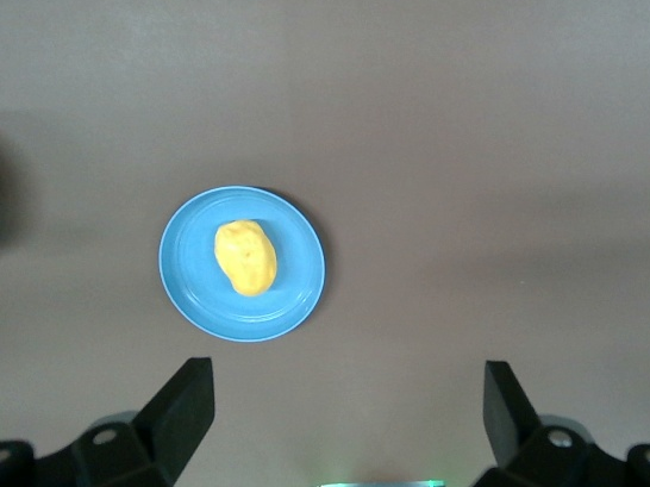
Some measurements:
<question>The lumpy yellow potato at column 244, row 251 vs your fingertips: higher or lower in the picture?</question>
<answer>higher</answer>
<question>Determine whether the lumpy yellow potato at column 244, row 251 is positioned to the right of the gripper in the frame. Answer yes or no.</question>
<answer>no</answer>
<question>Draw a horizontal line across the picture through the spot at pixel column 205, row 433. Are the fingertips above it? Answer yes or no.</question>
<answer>yes</answer>
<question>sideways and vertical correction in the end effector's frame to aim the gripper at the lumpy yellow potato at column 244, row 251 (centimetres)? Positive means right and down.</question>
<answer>-14.2, 3.5</answer>
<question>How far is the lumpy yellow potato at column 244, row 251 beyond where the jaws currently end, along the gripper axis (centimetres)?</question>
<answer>35.1</answer>
